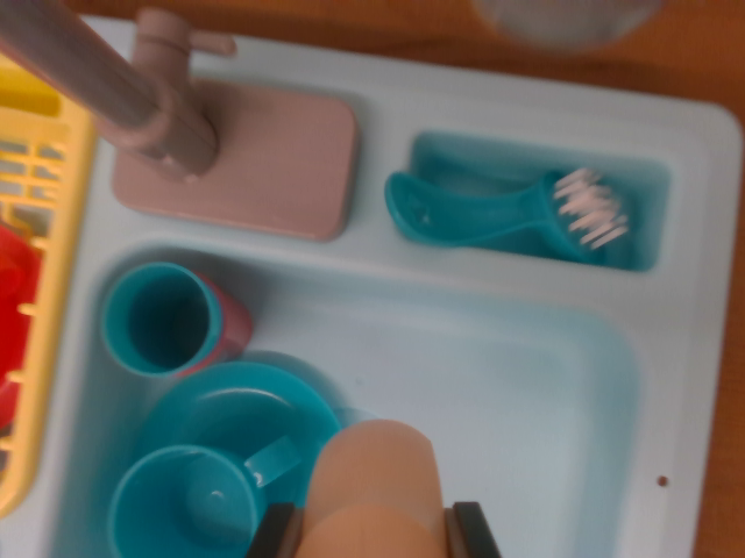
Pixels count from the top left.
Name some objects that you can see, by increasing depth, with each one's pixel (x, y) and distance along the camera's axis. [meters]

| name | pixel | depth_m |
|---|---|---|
| teal scrub brush | [580, 219] | 0.264 |
| yellow plastic basket | [47, 140] | 0.295 |
| teal and pink cup | [160, 319] | 0.296 |
| toy sink | [572, 402] | 0.310 |
| red plastic object | [20, 265] | 0.316 |
| teal cup with handle | [185, 501] | 0.316 |
| teal bowl | [235, 408] | 0.317 |

